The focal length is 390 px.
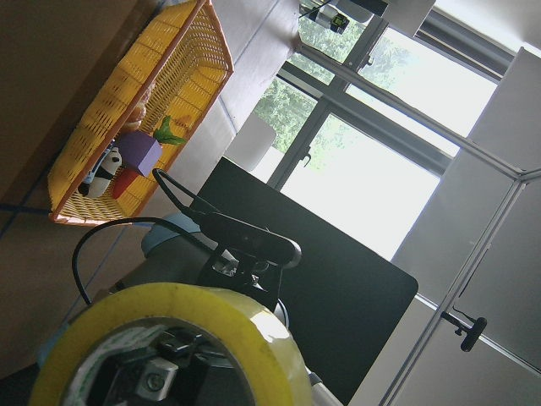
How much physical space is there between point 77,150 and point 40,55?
151mm

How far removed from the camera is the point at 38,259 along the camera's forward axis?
70.6 centimetres

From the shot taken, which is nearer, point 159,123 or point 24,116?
point 24,116

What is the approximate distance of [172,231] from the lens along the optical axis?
1.541ft

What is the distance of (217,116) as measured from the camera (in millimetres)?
1134

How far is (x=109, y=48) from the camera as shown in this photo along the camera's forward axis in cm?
55.9

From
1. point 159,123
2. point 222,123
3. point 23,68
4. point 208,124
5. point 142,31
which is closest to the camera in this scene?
point 23,68

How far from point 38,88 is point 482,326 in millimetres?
1310

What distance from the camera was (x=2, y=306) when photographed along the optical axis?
0.686m

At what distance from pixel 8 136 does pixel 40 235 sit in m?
0.242

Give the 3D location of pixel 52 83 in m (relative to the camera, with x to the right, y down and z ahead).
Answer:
(-0.278, -0.156, 0.500)

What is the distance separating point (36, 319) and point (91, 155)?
0.483 m

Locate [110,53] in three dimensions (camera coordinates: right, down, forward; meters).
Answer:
(-0.232, -0.219, 0.567)

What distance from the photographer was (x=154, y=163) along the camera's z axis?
74.6 cm

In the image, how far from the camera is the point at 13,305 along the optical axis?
2.365 feet

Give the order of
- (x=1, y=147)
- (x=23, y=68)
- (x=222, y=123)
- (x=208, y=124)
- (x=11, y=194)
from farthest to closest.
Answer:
1. (x=222, y=123)
2. (x=208, y=124)
3. (x=11, y=194)
4. (x=1, y=147)
5. (x=23, y=68)

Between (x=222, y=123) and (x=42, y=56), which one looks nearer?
(x=42, y=56)

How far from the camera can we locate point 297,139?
2.878 meters

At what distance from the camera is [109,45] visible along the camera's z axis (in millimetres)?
554

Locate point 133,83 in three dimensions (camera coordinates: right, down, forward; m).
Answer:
(-0.200, -0.178, 0.574)

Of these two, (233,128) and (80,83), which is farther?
(233,128)

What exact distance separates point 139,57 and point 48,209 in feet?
0.961

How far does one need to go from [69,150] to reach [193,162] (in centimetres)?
61.1
